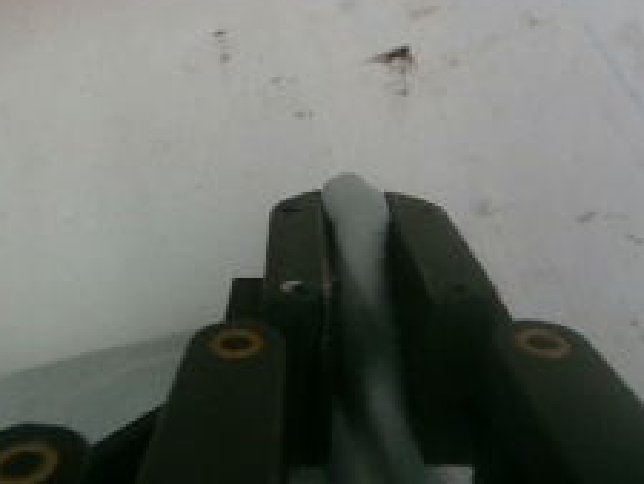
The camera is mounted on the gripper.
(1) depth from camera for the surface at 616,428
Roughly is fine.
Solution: 6 centimetres
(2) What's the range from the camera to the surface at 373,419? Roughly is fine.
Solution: 9 centimetres
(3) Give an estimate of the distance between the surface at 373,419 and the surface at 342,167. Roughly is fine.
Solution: 6 centimetres
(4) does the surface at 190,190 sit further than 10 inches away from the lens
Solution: no
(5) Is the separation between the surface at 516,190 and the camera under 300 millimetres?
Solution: yes
